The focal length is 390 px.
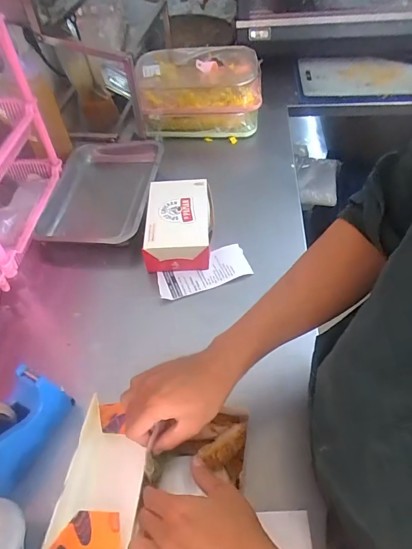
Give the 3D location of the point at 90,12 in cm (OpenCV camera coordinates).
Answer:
(-28.5, -64.6, 95.7)

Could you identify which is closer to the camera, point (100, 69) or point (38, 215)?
point (38, 215)

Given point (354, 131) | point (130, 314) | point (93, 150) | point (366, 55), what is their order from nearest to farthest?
point (130, 314) < point (93, 150) < point (366, 55) < point (354, 131)

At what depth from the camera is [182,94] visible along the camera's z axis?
85.6cm

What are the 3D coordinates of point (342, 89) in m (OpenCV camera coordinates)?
(0.375, -0.508, 1.067)

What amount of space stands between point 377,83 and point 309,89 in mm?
200

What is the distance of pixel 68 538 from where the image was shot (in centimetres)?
42.1

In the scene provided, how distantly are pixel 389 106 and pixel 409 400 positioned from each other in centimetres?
99.1

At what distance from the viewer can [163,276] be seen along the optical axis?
26.88 inches

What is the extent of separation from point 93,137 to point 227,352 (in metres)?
0.679

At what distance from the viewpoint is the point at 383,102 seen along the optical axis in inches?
39.48

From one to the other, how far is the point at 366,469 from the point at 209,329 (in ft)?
1.221

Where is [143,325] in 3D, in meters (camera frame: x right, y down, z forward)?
(-0.100, 0.082, 0.629)

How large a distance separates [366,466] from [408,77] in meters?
1.148

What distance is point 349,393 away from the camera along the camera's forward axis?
309 millimetres

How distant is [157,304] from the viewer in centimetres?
64.2

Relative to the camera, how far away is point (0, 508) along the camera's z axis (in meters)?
0.380

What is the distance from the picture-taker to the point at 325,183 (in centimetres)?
132.0

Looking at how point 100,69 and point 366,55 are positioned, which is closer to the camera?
point 100,69

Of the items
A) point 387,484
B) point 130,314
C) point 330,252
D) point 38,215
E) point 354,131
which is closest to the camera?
point 387,484

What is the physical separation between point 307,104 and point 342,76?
0.170 m

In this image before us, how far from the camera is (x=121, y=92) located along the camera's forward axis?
1029mm

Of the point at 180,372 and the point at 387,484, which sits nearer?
the point at 387,484
